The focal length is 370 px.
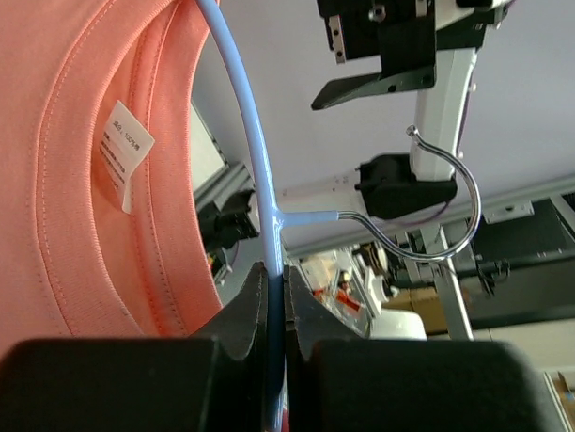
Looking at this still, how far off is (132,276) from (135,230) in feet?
0.065

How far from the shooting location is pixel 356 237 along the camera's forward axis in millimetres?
985

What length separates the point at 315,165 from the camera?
36.87 inches

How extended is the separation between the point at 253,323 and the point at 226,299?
702 millimetres

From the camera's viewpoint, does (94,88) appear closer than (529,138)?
Yes

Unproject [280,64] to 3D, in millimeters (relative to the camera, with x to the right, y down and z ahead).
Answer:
(-16, -342, 827)

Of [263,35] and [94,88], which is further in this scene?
[263,35]

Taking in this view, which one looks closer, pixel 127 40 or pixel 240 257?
pixel 127 40

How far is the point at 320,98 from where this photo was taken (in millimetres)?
334

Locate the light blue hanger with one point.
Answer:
(253,147)

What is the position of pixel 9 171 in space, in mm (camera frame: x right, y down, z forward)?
(-103, -16, 134)

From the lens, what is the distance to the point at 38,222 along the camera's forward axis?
5.14 inches

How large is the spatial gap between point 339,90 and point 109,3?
22.6 centimetres

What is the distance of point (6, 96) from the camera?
140 millimetres

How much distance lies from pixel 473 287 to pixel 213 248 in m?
4.888

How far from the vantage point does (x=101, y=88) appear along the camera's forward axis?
14.3 centimetres

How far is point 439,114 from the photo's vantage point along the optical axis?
0.461 meters

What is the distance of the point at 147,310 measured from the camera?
0.486 ft
